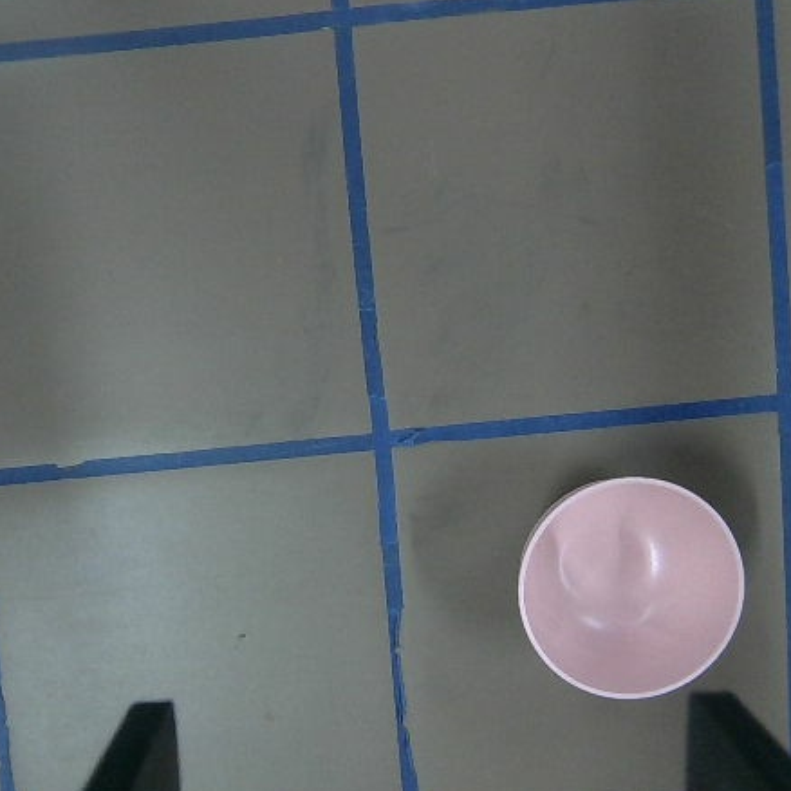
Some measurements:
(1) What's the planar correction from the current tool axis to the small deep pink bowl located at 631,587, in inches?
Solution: Right 5.6 inches, down 3.1 inches
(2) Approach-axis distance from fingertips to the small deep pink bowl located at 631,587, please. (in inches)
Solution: About 12.8 inches
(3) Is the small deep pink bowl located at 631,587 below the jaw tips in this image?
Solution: No
